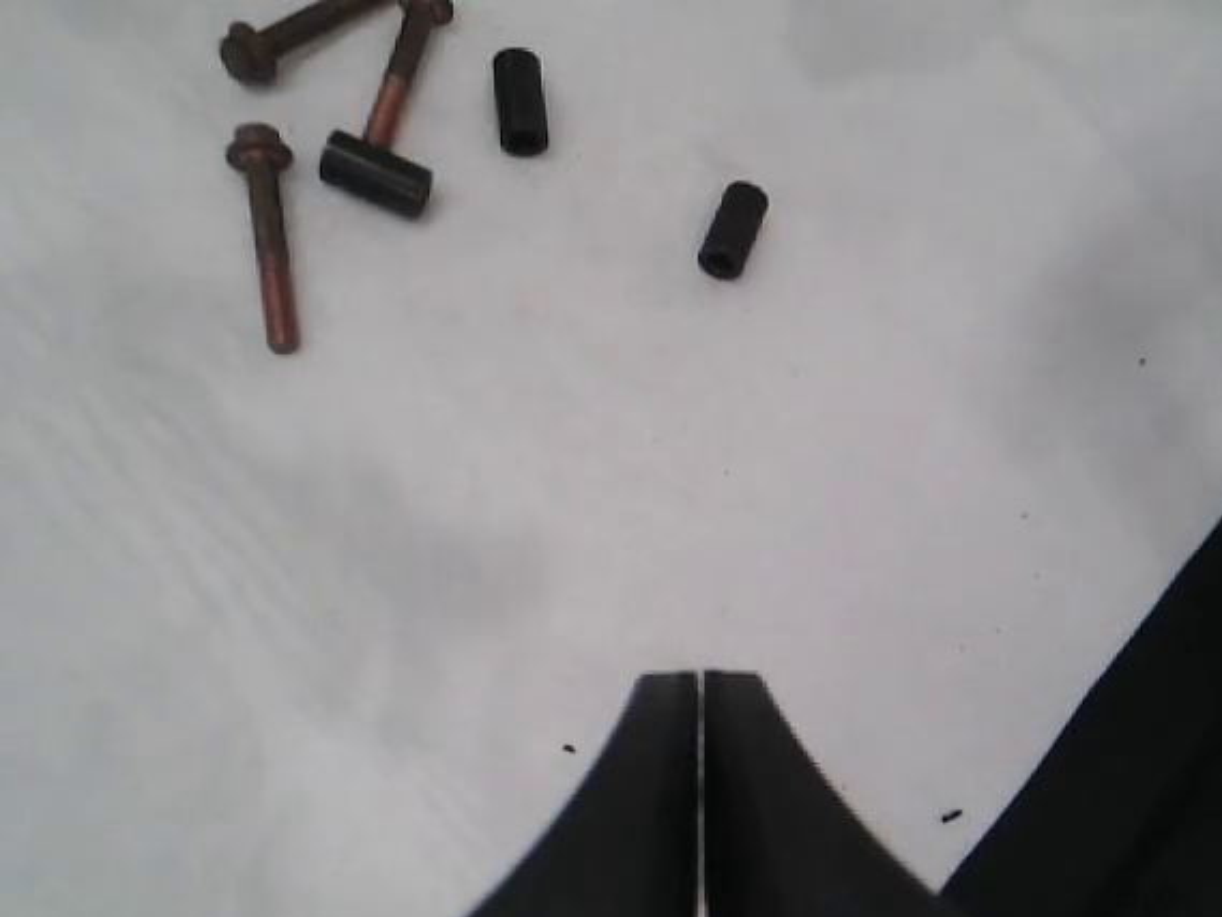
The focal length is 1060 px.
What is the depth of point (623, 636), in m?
0.346
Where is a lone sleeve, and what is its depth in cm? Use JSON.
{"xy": [733, 233], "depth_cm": 39.1}
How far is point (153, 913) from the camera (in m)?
0.282
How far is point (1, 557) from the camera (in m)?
0.298
